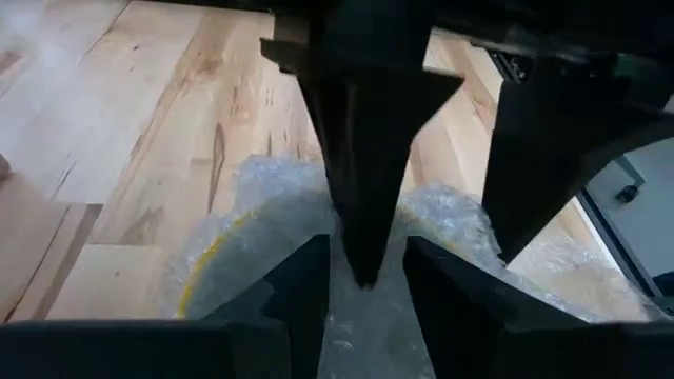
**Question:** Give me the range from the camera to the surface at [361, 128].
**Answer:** 3 inches

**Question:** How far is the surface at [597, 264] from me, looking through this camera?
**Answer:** 9 inches

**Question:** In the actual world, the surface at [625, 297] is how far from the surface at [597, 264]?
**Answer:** 1 inch

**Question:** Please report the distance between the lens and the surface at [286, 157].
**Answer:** 11 inches

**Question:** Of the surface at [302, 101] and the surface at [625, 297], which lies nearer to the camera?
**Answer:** the surface at [625, 297]

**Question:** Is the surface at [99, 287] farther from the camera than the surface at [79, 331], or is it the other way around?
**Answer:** the surface at [99, 287]

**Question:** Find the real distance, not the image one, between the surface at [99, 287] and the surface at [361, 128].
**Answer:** 7 inches

